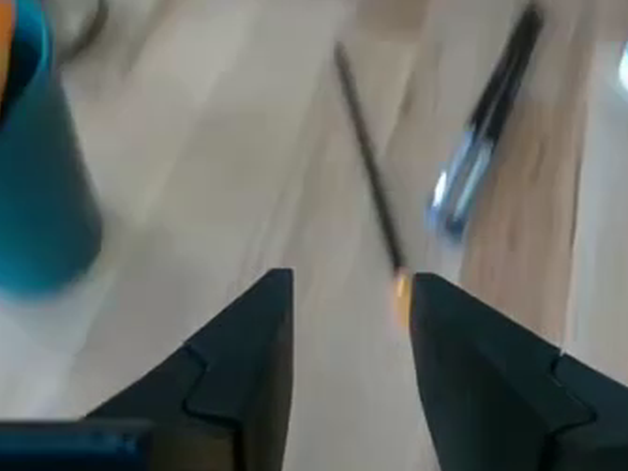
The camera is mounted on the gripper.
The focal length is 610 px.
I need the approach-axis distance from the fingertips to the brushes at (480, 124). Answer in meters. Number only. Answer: 0.188
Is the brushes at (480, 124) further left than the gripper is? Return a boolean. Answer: false
